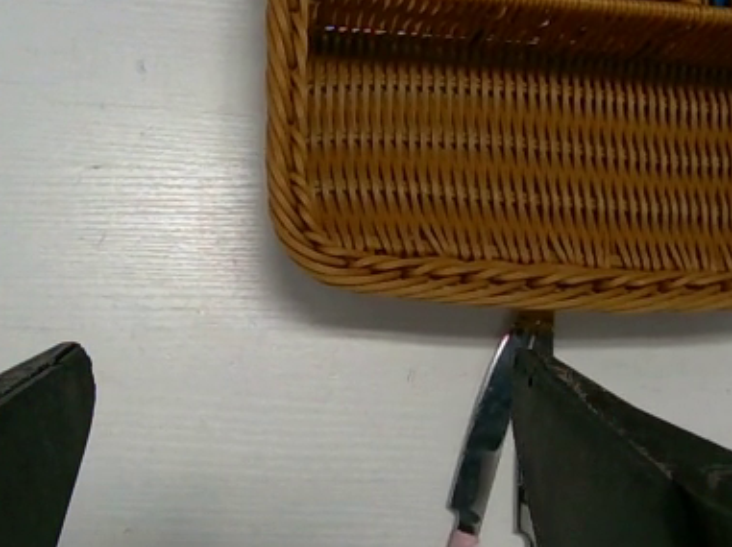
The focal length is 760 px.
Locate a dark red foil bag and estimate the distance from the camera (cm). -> Not in frame
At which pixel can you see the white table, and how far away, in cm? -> (16, 100), 33.2 centimetres
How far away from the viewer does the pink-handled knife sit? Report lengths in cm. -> 34.6 centimetres
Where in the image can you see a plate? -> Not in the image
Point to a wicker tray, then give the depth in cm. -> (571, 175), 37.3 centimetres
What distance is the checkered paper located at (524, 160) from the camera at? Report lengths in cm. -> Not in the image
